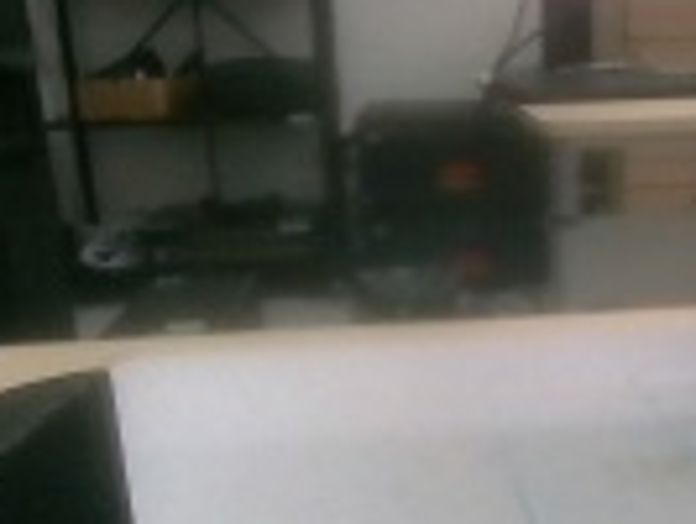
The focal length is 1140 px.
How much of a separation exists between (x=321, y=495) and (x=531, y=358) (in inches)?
4.86

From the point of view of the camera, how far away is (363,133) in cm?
287.5

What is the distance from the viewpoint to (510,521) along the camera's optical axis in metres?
0.288

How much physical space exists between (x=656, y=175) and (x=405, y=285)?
1.456 ft

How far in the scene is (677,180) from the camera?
5.935 ft

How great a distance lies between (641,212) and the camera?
181.8cm

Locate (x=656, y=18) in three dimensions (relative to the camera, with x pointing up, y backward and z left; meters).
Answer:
(0.527, -2.435, -0.668)

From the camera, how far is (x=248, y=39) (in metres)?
3.210

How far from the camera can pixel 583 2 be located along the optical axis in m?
1.719

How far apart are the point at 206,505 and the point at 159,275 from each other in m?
2.743

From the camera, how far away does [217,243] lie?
2.974m

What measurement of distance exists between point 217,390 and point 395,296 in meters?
1.412

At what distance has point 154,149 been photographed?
3317 millimetres

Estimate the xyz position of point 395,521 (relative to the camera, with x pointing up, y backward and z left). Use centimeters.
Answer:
(-6.7, -29.4, -1.3)

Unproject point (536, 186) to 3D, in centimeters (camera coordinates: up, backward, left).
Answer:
(12.5, -187.9, -31.5)

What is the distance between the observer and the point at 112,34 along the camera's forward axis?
3235 mm

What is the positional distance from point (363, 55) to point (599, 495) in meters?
2.955
